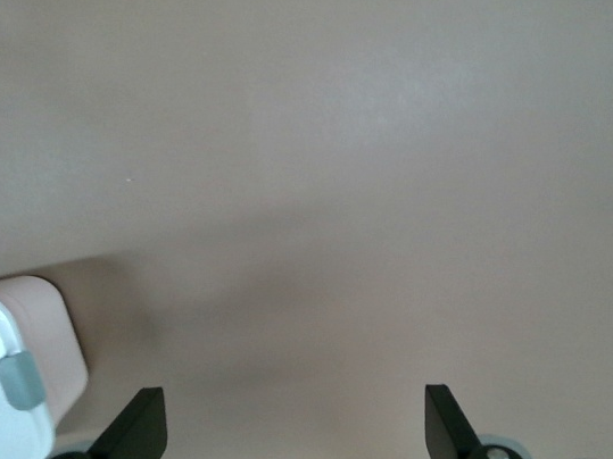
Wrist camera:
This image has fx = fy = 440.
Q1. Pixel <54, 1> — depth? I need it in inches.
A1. 22.3 inches

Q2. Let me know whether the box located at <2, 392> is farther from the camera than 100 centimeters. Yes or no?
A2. no

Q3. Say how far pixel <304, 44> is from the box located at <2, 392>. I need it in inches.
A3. 21.3 inches

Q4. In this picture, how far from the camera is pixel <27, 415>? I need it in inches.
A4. 20.0 inches

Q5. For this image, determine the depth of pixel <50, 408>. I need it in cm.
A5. 53.5 centimeters

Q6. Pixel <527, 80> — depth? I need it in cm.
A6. 55.1 centimeters

